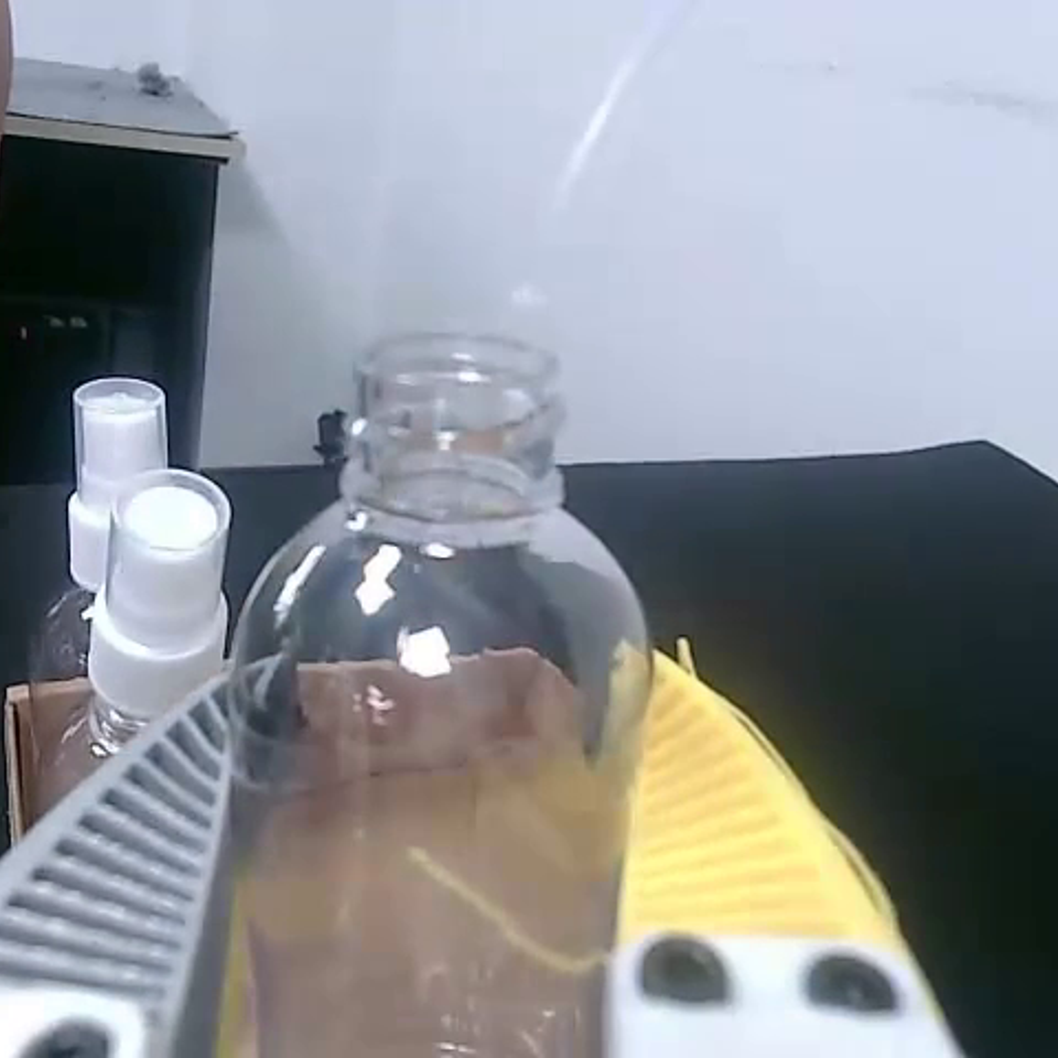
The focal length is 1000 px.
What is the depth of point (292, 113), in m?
1.474
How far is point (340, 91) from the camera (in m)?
1.448
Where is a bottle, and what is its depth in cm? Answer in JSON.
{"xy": [439, 673], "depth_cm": 9.2}
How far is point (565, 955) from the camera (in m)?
0.096
